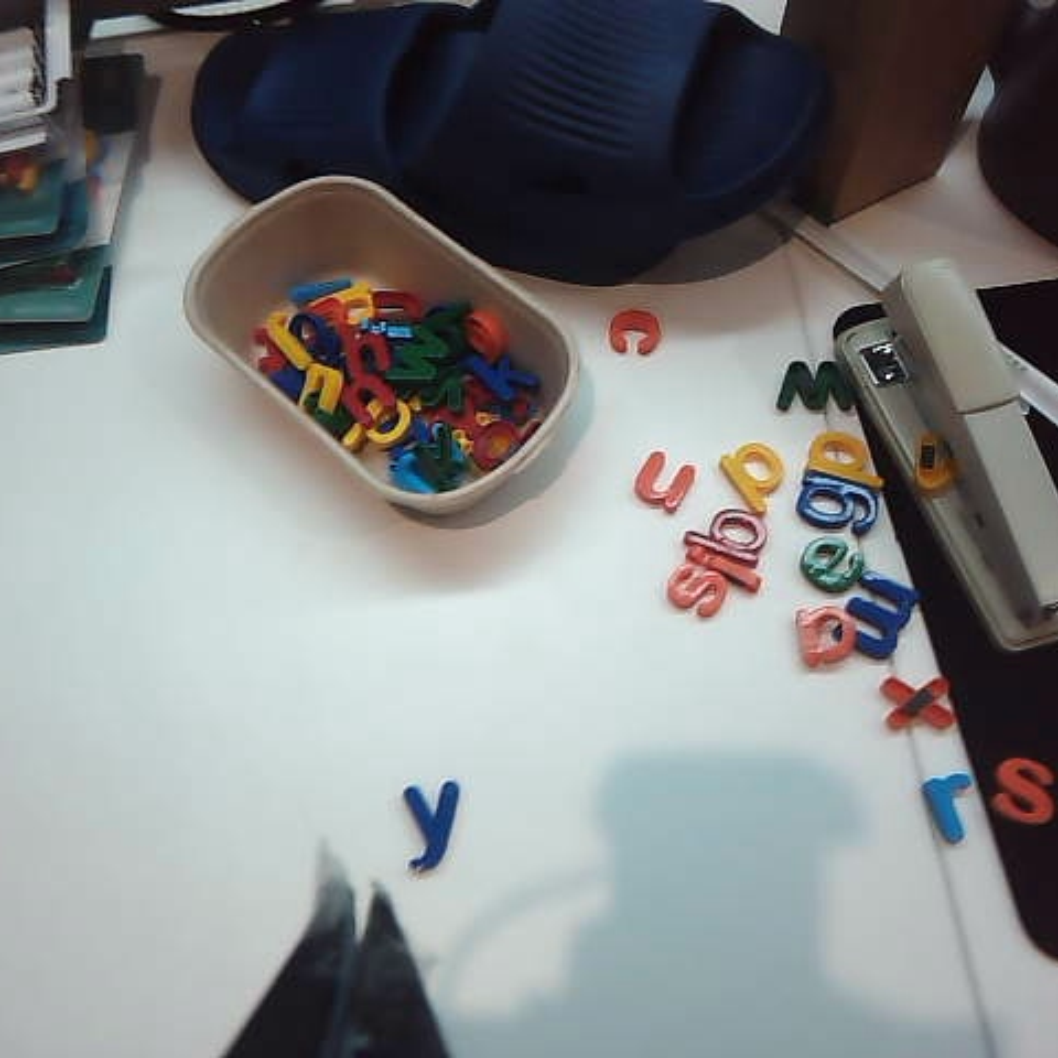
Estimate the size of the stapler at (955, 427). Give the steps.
True size ~ 15.5 cm
Opposite edges: (888, 287), (1056, 639)
Size in the image = sqrt((1056 - 888)**2 + (639 - 287)**2) = 390 px
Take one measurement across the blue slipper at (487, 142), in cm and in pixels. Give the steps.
True size ~ 31.6 cm
Opposite edges: (199, 142), (814, 142)
Size in the image = 814 - 199 = 615 px
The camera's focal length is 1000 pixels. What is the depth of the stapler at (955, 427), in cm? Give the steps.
Distance = focal length * true size / size in the image = 1000 * 15.5 / 390 = 39.7 cm
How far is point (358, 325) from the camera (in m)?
0.486
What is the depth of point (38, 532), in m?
0.476
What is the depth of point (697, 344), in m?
0.480
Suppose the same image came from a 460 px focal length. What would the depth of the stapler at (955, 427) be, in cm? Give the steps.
Distance = focal length * true size / size in the image = 460 * 15.5 / 390 = 18.3 cm
